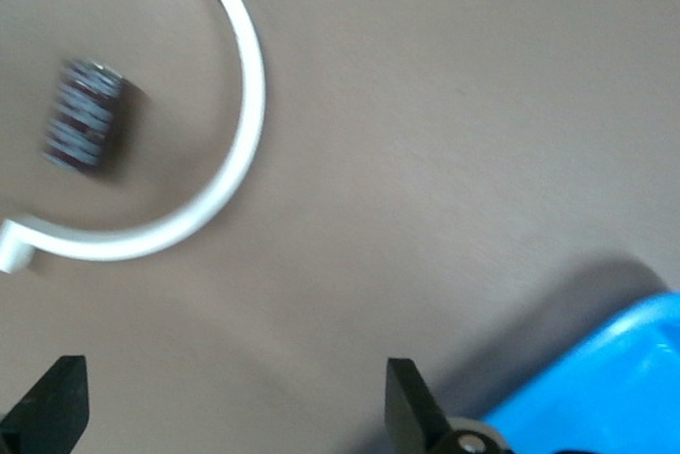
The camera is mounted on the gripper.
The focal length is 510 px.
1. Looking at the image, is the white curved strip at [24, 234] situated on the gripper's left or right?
left
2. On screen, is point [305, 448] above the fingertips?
no
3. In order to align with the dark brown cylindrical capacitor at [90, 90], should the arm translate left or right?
left
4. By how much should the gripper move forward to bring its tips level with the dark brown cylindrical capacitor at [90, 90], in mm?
69
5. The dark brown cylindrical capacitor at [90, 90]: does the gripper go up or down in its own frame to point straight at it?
up
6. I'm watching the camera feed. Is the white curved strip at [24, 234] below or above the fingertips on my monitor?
above
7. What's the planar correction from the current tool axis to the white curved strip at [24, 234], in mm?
left by 106, up by 36
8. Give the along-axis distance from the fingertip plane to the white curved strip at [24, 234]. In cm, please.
8.0
